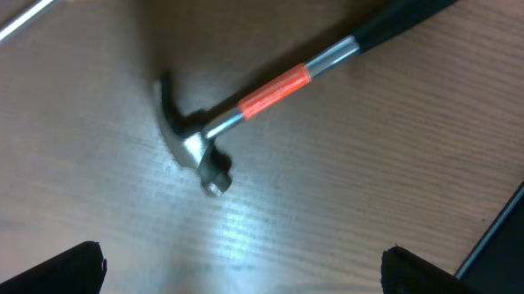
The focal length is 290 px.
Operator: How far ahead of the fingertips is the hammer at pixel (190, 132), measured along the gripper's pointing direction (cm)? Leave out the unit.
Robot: 6.3
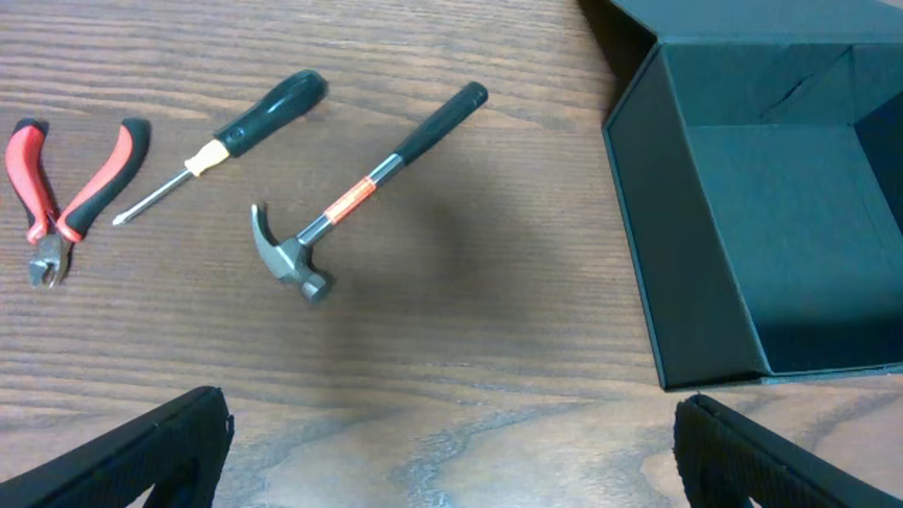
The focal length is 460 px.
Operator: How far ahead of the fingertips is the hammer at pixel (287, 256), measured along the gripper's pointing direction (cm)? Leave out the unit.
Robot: 15.7
